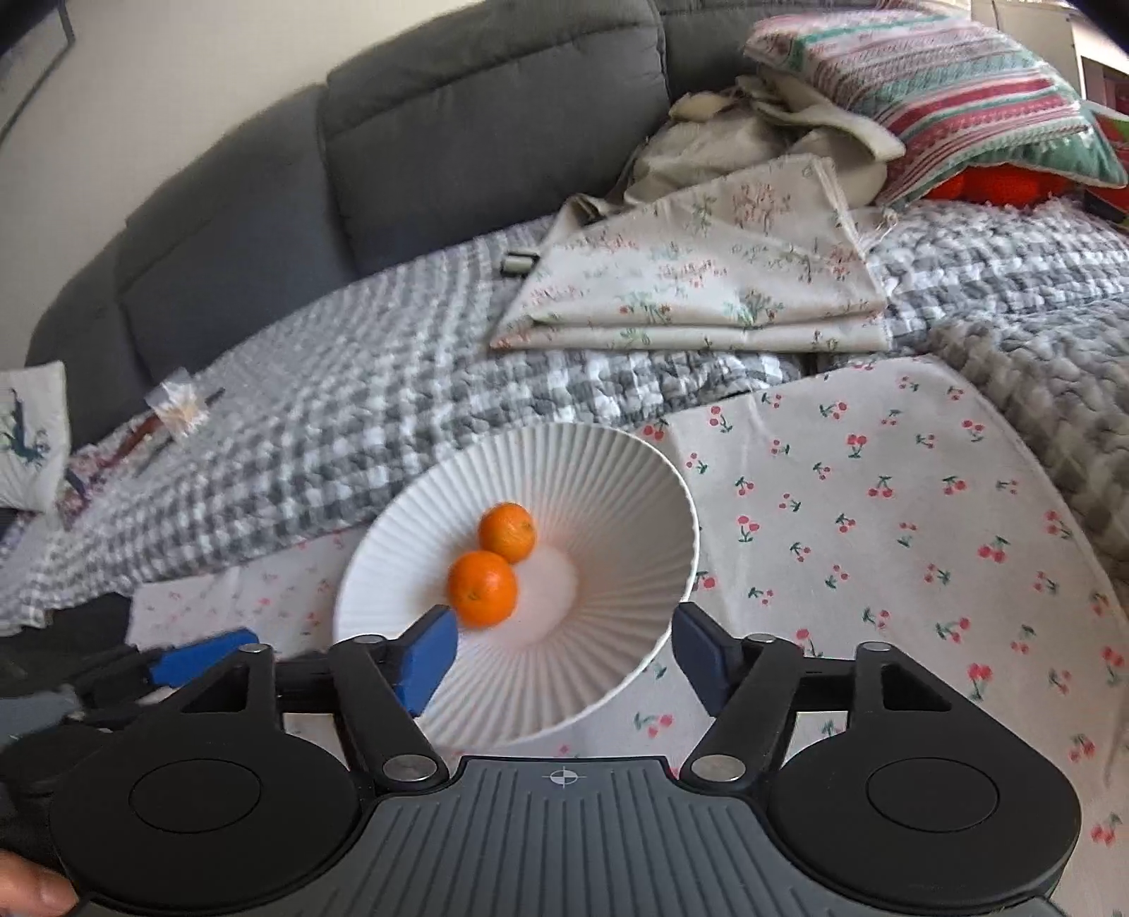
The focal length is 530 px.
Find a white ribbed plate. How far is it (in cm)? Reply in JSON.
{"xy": [605, 578], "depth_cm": 28.8}
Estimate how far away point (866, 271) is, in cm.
32.5
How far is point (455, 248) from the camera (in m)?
0.73
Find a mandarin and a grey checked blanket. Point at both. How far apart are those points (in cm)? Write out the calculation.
Mandarin: at (480, 580), depth ≈ 28.1 cm
Grey checked blanket: at (351, 396), depth ≈ 44.1 cm
Difference in the image plane ≈ 19.8 cm
Depth difference = 44.1 - 28.1 = 16.0 cm
Straight-line distance = √(difference in the image plane² + depth difference²) = √(19.8² + 16.0²) = 25.5 cm
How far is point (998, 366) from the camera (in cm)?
24.1
